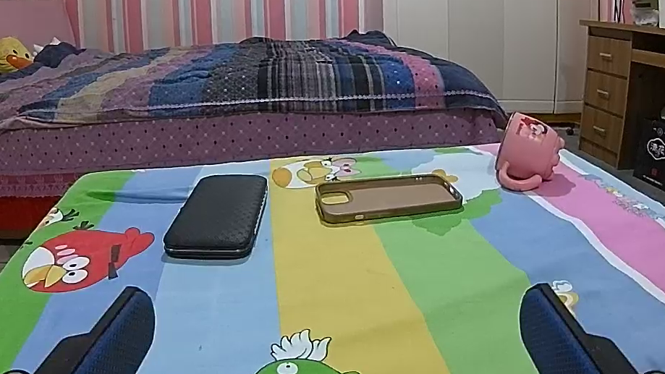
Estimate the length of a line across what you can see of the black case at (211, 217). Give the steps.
True size ≈ 8.4 cm
Edge pixels: (175, 217), (260, 217)
Apparent size = 260 - 175 = 85 px
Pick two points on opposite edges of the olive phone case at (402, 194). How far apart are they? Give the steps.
True size ≈ 15.7 cm
Edge pixels: (316, 204), (455, 188)
Apparent size = √((455 - 316)² + (204 - 188)²) = 140 px
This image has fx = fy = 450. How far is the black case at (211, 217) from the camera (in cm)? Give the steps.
Depth = focal length · true size / apparent size = 450 · 8.4 / 85 = 44.5 cm
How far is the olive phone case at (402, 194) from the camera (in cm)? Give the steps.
Depth = focal length · true size / apparent size = 450 · 15.7 / 140 = 50.5 cm
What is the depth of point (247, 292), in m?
0.329
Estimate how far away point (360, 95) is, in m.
1.226
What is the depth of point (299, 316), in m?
0.300
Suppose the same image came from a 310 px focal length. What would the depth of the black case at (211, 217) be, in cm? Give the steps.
Depth = focal length · true size / apparent size = 310 · 8.4 / 85 = 30.6 cm
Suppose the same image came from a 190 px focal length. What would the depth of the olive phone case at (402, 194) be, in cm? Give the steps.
Depth = focal length · true size / apparent size = 190 · 15.7 / 140 = 21.3 cm
